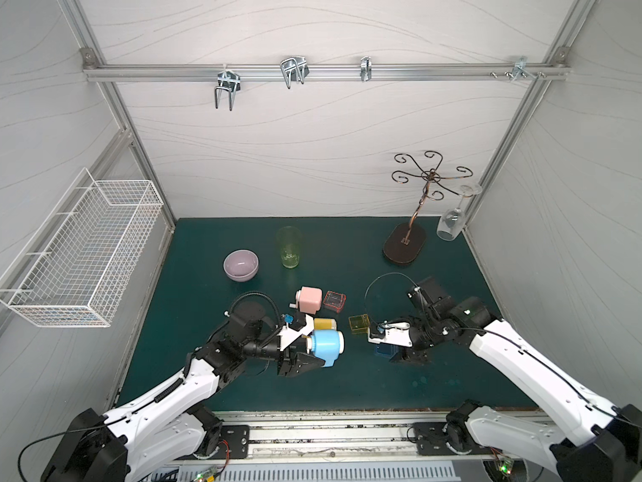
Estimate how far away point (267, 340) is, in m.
0.61
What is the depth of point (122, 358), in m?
0.93
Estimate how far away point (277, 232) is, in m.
1.01
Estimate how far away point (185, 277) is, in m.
1.06
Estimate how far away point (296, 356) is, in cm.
65.5
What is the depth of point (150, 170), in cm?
106.1
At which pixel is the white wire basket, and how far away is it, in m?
(97, 236), 0.756 m
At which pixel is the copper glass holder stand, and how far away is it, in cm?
(406, 241), 114.4 cm
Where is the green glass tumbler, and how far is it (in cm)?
(288, 236), 100.9 cm
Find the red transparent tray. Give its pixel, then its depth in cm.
(335, 303), 99.5 cm
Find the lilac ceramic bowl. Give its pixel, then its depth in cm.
(241, 265), 104.7 cm
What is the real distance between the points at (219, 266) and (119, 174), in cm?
40.3
